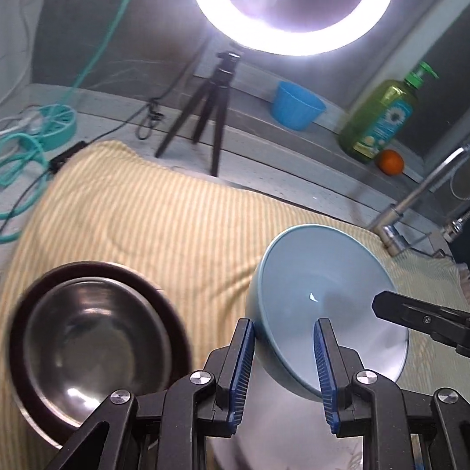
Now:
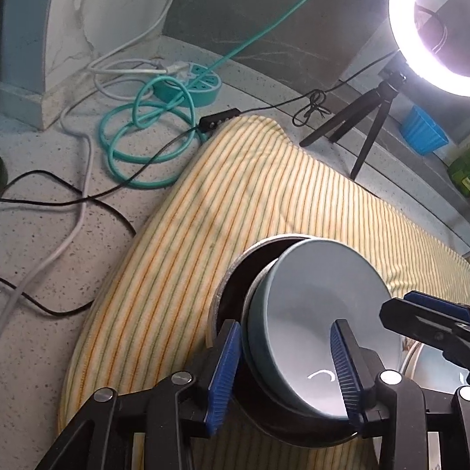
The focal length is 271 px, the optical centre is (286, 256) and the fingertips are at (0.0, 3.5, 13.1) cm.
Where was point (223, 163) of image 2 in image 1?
[57, 202]
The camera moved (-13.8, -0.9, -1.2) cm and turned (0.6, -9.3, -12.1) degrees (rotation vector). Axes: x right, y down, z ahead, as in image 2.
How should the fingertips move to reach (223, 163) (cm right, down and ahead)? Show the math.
In image 1: (57, 202)
Lens distortion: too large to triangulate
Estimated depth ≈ 27.6 cm
Right of the camera ≈ -6.8 cm
Down from the camera ≈ -10.1 cm
Offset = (right, down, depth) - fingertips = (-6.8, -10.1, 27.6) - (0.0, 3.5, 13.1) = (-6.8, -13.6, 14.5) cm
If I closed now, would that point be between the fingertips? no
